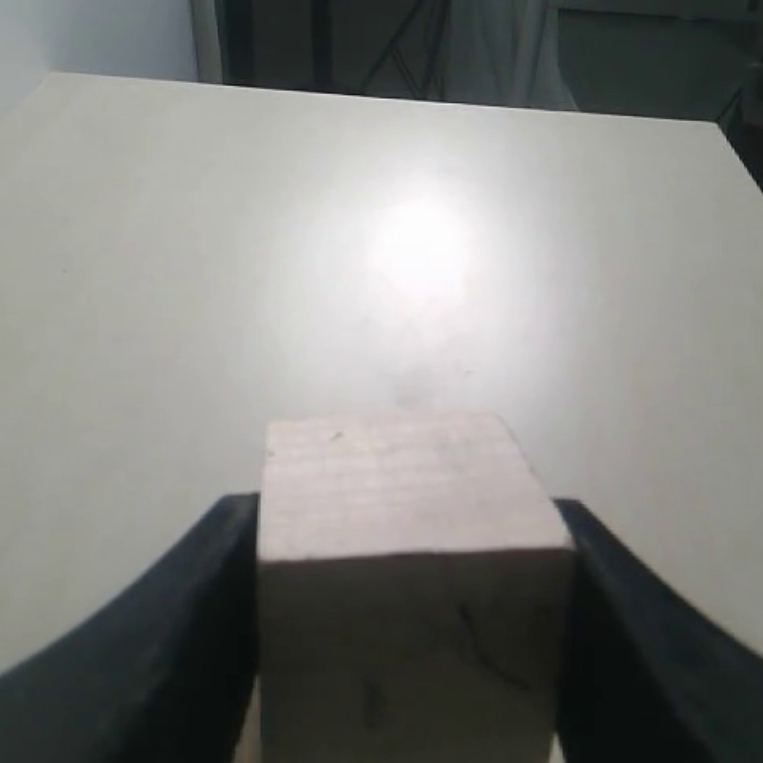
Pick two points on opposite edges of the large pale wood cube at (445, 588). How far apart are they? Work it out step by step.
True size ≈ 3.9 cm
Edges: (259, 588), (568, 588)
Apparent size = 568 − 259 = 309 px
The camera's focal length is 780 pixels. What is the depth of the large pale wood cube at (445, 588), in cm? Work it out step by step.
Distance from the camera = focal length × true size / apparent size = 780 × 3.9 / 309 = 9.8 cm
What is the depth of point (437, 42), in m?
2.437
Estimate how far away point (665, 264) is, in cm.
60.2
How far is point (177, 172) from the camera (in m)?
0.663
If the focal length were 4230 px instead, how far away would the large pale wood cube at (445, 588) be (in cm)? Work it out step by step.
Distance from the camera = focal length × true size / apparent size = 4230 × 3.9 / 309 = 53.4 cm
